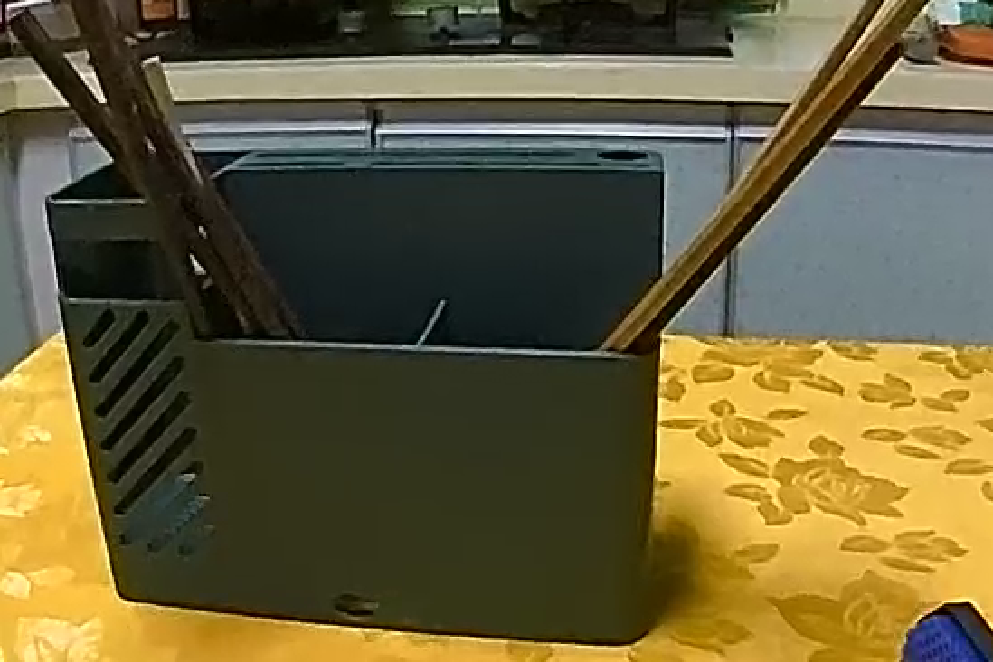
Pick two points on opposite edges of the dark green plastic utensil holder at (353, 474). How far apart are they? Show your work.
Real span ~ 17.3 cm
Opposite edges: (354, 151), (354, 623)
Span in pixels = 623 - 151 = 472 px
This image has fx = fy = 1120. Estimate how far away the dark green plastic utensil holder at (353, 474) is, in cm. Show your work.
Depth = focal length * real span / span in pixels = 1120 * 17.3 / 472 = 41.1 cm
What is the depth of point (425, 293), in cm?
40.0
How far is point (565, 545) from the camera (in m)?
0.38
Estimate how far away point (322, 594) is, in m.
0.40
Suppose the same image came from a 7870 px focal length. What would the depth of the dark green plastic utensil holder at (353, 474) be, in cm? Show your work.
Depth = focal length * real span / span in pixels = 7870 * 17.3 / 472 = 288.5 cm
